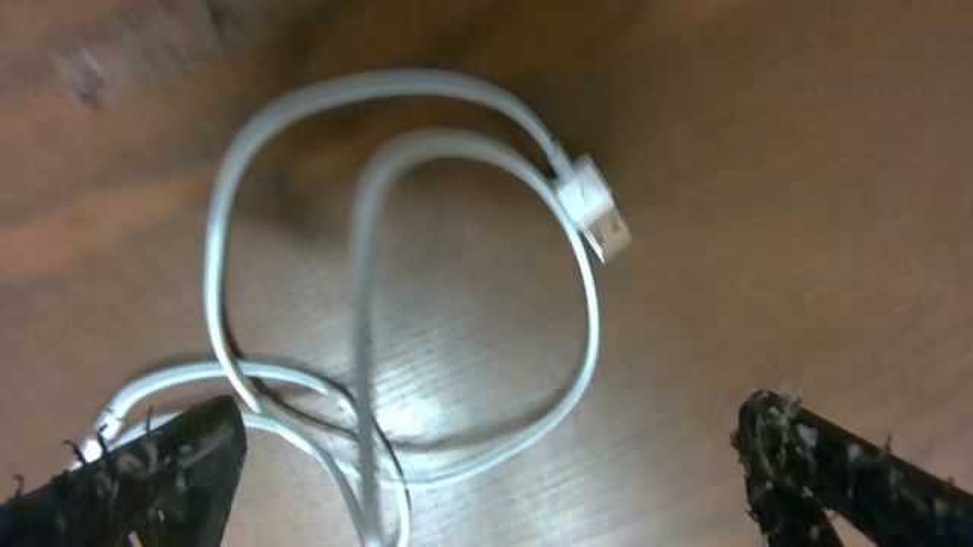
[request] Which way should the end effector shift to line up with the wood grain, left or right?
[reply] Right
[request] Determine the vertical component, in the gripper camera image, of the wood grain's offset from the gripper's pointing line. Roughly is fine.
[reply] Up 0.05 m
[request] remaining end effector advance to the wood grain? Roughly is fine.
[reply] 0.08 m
